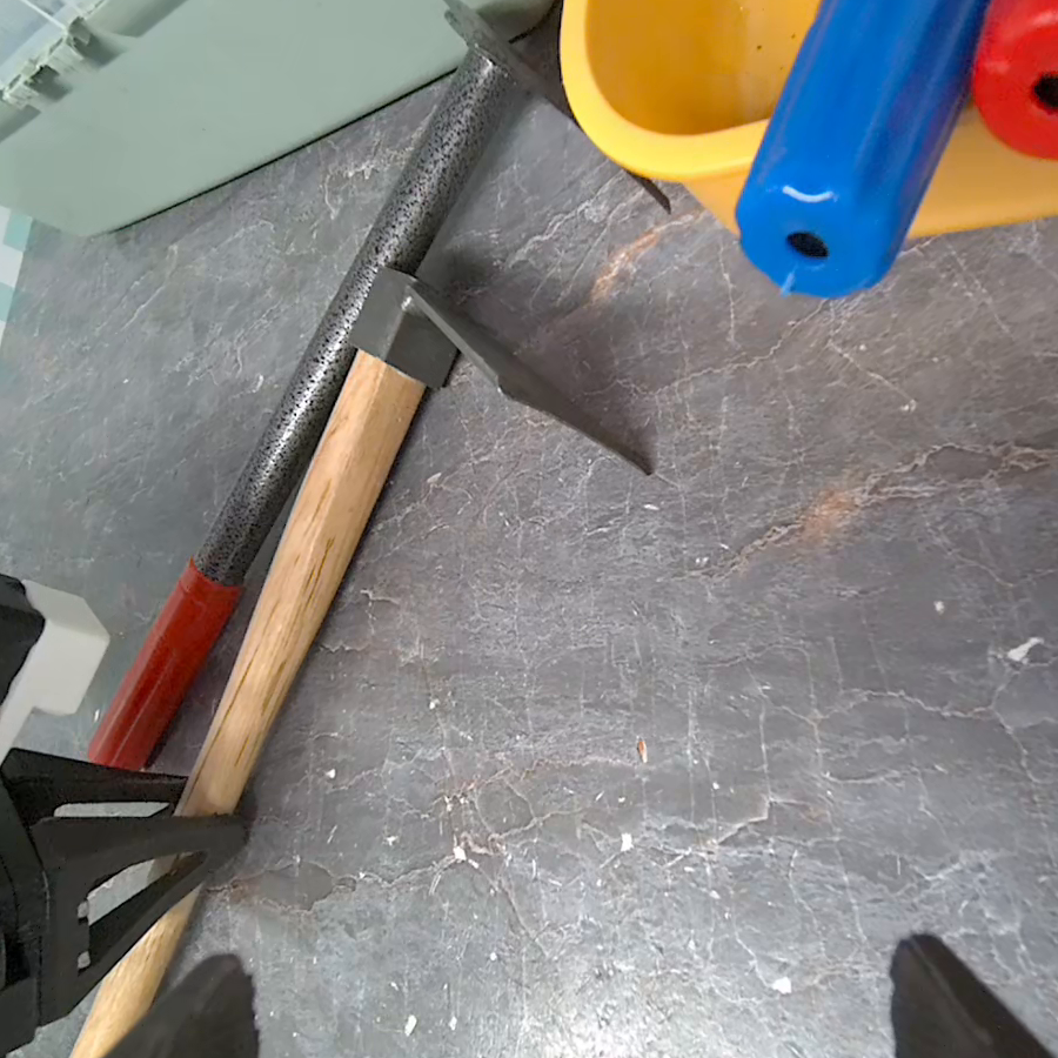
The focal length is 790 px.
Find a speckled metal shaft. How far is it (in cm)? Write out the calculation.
Position in the image: (482, 94)
Edges: (204, 577), (498, 65)
Span in the image = √((498 - 204)² + (577 - 65)²) = 590 px
Actual span ≈ 22.6 cm
Depth = focal length × actual span / span in the image = 790 × 22.6 / 590 = 30.3 cm
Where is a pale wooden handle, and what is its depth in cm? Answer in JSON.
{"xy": [381, 397], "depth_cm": 29.7}
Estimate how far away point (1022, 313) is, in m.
0.192
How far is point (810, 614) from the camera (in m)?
0.209
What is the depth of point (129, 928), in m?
0.292
